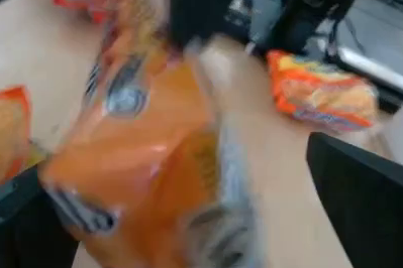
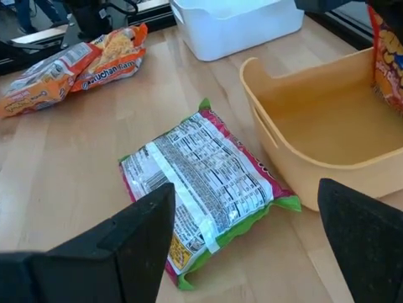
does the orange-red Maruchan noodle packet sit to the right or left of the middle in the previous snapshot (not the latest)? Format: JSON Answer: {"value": "right"}
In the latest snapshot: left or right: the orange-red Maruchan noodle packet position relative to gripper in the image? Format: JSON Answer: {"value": "left"}
